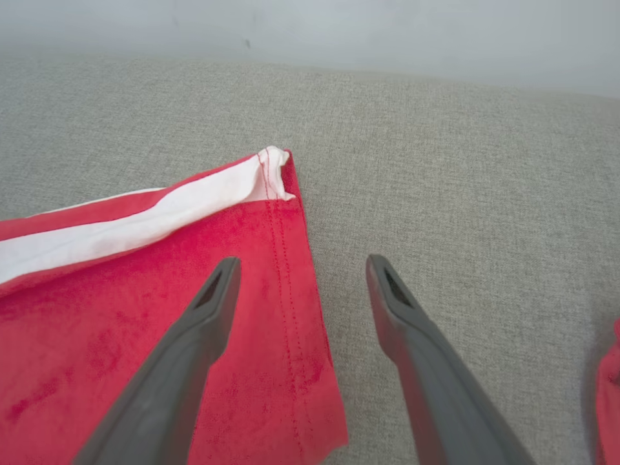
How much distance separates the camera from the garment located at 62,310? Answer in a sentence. Looking through the camera, the garment located at 62,310 is about 15.0 cm away.
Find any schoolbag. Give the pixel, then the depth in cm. This photo doesn't show any schoolbag.
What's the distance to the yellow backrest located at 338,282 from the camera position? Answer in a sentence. I can't tell, because I don't see any yellow backrest.
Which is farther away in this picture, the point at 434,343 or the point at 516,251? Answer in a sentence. Comparing the point at 434,343 with the point at 516,251, the object at greater depth is the point at 516,251.
